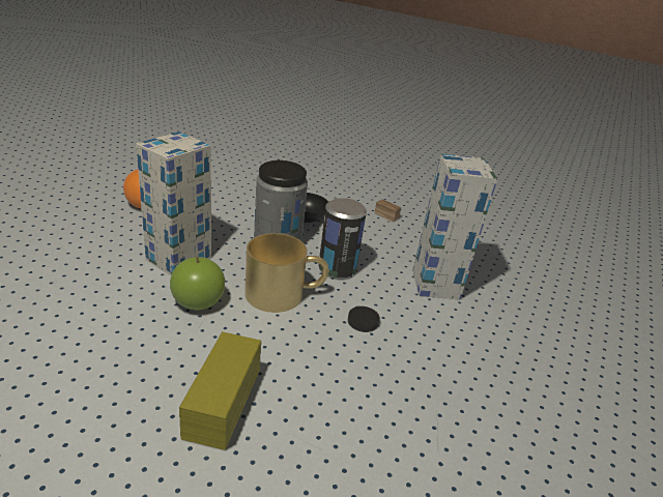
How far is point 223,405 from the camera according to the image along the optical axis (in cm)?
56.4

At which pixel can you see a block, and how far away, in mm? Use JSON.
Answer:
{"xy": [387, 210], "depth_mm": 1069}

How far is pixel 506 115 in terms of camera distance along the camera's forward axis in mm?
1825

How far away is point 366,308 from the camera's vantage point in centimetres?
80.6

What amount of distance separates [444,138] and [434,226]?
2.668 feet

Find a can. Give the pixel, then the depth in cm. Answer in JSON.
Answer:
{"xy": [342, 236], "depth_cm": 83.3}

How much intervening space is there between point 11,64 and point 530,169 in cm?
160.0

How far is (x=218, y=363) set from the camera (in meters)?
0.614

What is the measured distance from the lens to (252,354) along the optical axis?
633 mm

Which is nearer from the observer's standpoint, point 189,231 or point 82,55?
point 189,231

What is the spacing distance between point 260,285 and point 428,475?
1.121 feet

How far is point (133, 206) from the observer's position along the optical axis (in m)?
1.004

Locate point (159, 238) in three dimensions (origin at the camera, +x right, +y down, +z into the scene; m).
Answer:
(-0.266, -0.015, 0.815)

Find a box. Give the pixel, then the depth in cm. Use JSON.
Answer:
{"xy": [453, 225], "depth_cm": 79.5}

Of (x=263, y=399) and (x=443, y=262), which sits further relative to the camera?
(x=443, y=262)

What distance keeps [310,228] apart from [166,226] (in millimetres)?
304

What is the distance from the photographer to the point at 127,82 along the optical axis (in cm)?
164.5

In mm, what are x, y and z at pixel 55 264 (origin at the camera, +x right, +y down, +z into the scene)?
(-432, 25, 825)

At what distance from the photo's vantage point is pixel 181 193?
772 millimetres

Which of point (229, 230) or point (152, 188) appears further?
point (229, 230)
